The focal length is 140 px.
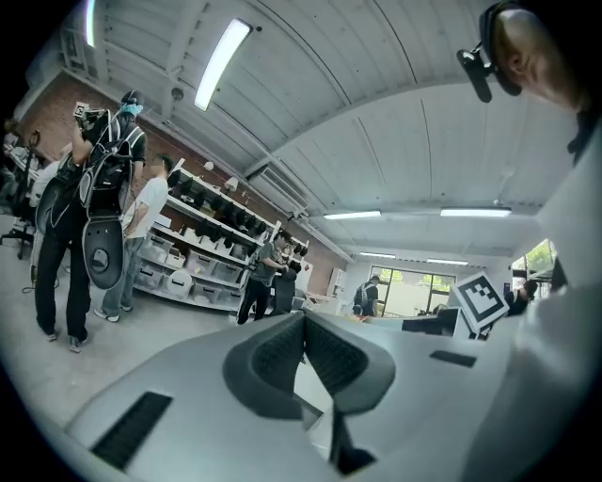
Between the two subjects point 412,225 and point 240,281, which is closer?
point 240,281

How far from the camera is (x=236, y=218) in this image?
7.184 feet

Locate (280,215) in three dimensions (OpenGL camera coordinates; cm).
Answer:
(-50.7, 67.6, -354.0)

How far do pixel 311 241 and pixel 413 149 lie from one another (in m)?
3.535

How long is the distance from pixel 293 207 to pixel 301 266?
141.9 cm

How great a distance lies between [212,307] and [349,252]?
4.649 m

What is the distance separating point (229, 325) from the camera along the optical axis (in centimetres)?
185.8

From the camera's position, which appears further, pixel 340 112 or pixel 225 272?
pixel 225 272

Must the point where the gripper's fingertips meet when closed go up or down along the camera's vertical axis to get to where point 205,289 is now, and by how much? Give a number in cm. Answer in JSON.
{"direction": "down", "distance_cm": 66.4}

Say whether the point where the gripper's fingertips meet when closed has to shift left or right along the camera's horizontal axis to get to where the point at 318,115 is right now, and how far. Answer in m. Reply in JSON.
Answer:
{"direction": "right", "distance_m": 0.208}

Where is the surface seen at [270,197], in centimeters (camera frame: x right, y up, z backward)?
(-69.5, 102.1, -312.9)

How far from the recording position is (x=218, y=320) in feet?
6.037

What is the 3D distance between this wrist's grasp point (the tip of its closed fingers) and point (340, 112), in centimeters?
183.7

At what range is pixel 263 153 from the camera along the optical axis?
89.56 inches

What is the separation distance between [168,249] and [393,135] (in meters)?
3.147

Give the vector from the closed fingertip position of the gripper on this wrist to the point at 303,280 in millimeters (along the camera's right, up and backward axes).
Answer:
(57, -892, -3286)

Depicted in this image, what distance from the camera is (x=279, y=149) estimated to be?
6.203 ft

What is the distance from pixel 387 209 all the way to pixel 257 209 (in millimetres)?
2734

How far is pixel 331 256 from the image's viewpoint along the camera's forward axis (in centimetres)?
531.5

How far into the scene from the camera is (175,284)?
147.1 centimetres

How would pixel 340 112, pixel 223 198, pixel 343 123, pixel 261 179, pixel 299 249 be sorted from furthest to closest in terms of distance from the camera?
1. pixel 299 249
2. pixel 261 179
3. pixel 223 198
4. pixel 343 123
5. pixel 340 112

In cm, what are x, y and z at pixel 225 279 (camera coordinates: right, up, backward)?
(-122.2, -60.9, -209.6)

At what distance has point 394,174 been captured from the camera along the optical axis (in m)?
1.807

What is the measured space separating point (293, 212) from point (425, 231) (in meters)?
3.273

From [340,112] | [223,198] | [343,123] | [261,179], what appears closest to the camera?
[340,112]

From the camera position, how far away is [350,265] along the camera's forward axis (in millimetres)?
5749
